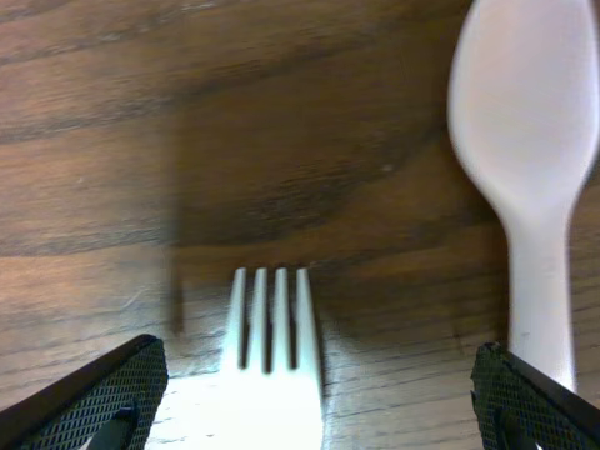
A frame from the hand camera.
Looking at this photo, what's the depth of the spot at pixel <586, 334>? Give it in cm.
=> 10.3 cm
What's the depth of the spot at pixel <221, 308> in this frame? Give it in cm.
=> 10.7 cm
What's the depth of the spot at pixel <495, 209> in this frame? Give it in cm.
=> 9.9 cm
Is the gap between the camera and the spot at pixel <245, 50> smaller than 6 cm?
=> No
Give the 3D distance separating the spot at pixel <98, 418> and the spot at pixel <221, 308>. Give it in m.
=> 0.041 m
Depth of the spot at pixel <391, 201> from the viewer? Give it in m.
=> 0.100 m
